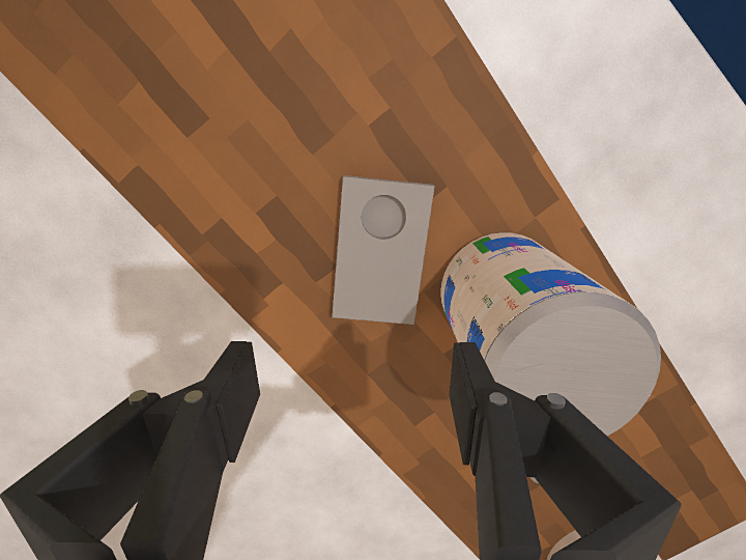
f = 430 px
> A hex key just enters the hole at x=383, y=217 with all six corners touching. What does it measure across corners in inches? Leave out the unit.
1
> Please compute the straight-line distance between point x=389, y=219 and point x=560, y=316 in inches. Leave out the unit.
5
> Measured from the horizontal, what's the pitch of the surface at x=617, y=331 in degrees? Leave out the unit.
0
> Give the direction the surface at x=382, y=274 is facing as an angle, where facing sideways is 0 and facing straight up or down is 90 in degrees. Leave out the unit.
90
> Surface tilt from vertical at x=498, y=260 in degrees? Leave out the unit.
0
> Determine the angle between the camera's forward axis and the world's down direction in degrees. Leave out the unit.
19
